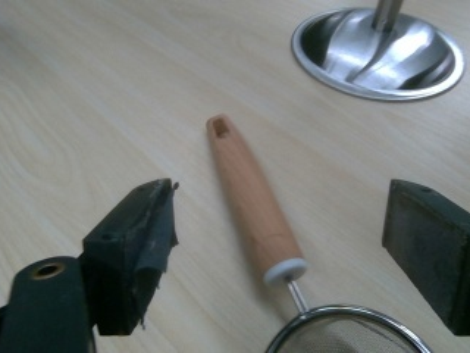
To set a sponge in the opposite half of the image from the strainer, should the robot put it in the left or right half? left
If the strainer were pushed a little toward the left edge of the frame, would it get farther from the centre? no
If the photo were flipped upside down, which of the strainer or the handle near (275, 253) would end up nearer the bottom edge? the handle
